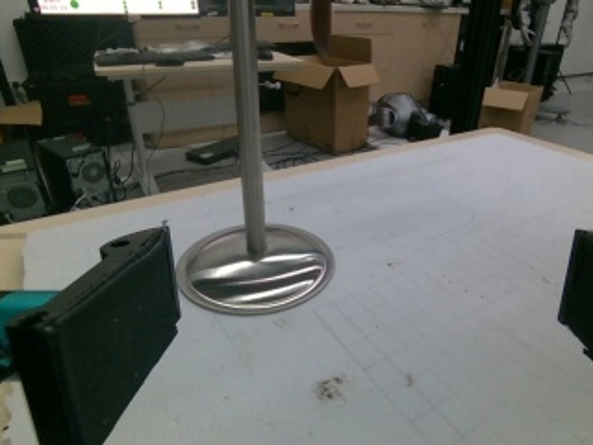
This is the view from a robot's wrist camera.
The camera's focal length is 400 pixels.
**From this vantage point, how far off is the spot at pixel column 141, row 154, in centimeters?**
199.7 centimeters

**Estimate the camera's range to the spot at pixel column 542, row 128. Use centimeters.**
310.6 centimeters

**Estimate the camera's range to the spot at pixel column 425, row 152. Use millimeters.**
681 millimeters

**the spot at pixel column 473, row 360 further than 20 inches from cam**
no

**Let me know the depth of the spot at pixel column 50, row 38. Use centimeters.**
260.2 centimeters

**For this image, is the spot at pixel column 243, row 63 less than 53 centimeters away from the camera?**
yes

